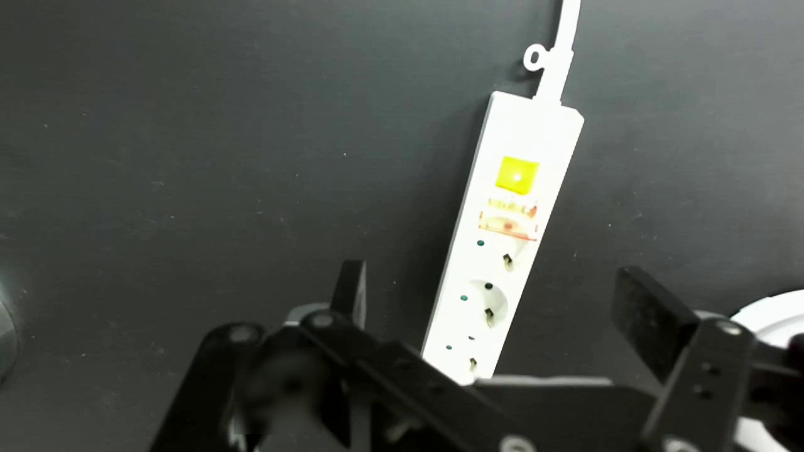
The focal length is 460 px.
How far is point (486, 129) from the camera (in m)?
0.270
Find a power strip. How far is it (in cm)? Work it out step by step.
Pixel: (531, 126)
Endpoints: (469, 178), (554, 201)
Apparent size = √((554 − 469)² + (201 − 178)²) = 88 px
Actual size ≈ 5.3 cm
Distance = focal length × actual size / apparent size = 460 × 5.3 / 88 = 27.7 cm
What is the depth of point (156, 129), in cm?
32.2
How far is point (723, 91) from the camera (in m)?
0.268
